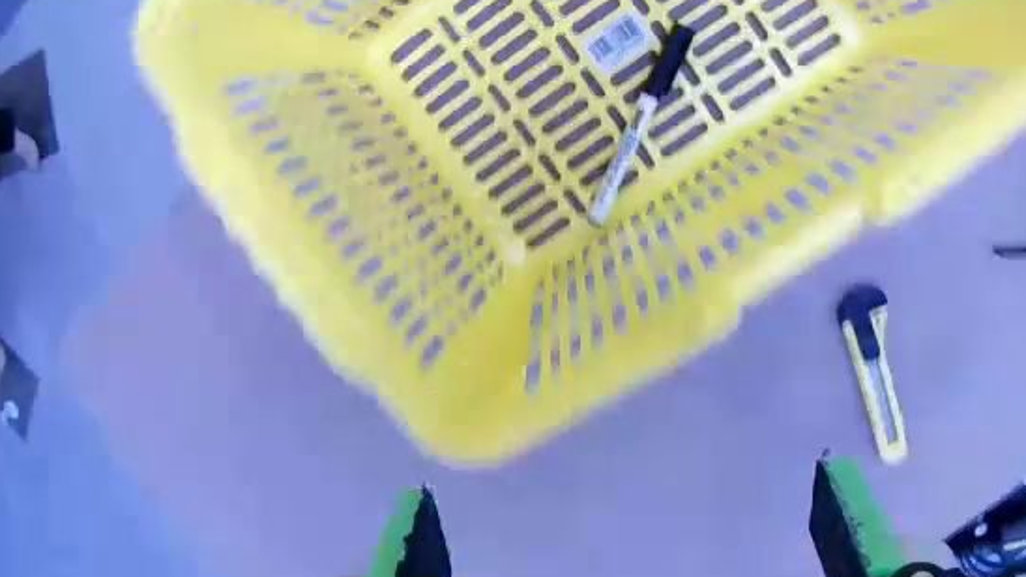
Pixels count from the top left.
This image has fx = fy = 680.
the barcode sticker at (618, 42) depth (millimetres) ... 402
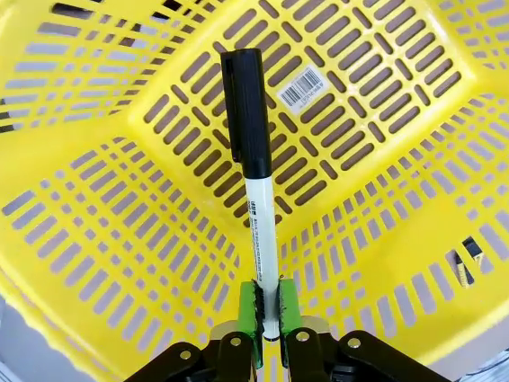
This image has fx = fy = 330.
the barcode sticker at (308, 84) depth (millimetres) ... 252
